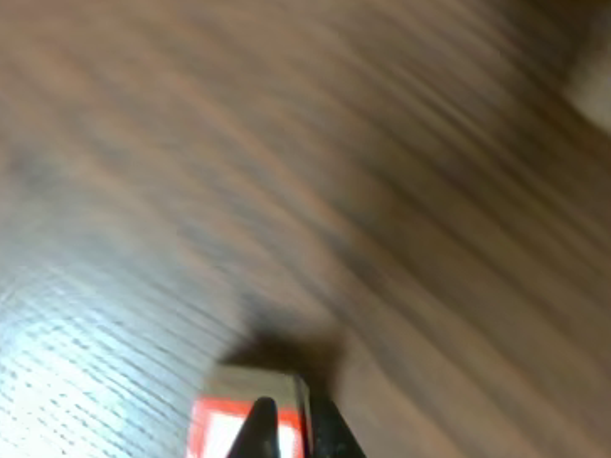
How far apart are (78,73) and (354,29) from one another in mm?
83

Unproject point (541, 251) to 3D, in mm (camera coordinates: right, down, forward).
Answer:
(72, 7, 171)

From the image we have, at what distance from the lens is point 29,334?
0.537 ft

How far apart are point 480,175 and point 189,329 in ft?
0.329

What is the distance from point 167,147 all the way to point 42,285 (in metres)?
0.057

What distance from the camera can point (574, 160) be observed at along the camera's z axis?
0.170 metres

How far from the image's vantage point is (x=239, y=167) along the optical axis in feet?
0.539

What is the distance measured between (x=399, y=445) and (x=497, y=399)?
3.4 cm

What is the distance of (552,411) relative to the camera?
0.174 m

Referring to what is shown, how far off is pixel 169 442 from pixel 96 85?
0.367ft

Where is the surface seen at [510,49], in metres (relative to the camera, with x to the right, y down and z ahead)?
(0.061, -0.053, 0.167)

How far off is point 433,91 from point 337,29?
3.4cm

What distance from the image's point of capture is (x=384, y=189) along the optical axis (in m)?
0.167

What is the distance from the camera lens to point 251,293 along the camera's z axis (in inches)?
6.56

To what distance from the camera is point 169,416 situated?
0.549 feet

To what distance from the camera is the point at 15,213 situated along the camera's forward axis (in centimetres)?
16.1

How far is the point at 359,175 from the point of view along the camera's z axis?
0.546 feet

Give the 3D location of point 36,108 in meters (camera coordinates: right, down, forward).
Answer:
(-0.081, -0.036, 0.160)
